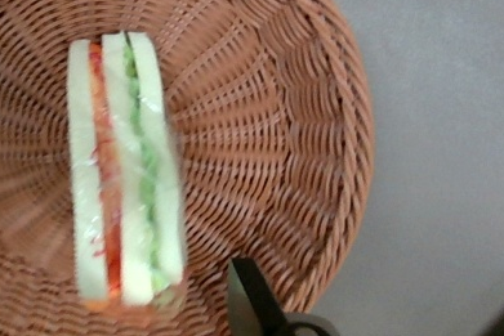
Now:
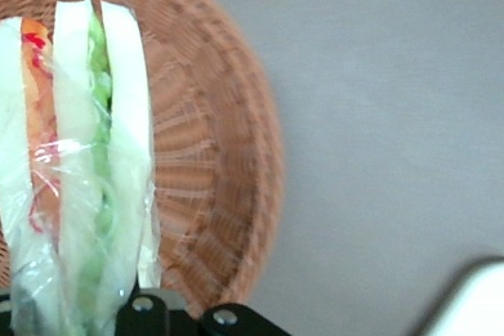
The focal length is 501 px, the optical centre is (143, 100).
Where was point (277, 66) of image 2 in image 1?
[362, 26]
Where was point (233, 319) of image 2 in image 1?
on the gripper
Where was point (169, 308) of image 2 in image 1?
on the gripper
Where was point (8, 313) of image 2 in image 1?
on the gripper
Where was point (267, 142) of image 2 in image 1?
[356, 121]
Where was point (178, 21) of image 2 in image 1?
out of view
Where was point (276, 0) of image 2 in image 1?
out of view
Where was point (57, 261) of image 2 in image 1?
moved
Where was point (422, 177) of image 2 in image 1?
out of view
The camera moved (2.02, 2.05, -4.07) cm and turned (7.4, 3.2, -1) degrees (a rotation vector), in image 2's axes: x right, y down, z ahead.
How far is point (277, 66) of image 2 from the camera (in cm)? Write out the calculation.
In image 1: (362, 26)
Lens distortion: small
Corrected for the turn = (362, 26) rotated by (-7.4, -3.2, 1) degrees = (328, 96)
Disparity in x = 328 − 277 = 51 px
Pixels from centre = 328 − 143 = 185 px
Depth = (focal length × move right − pixels from centre × move ahead) ÷ disparity = (501 × 2.02 − 185 × (-4.07)) ÷ 51 = (1012.02 − (-752.95)) ÷ 51 = 1764.97 ÷ 51 = 34.6 cm
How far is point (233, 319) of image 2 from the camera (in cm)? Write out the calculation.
In image 1: it moves with the camera, so can't triangulate
Depth ≈ 10.7 cm
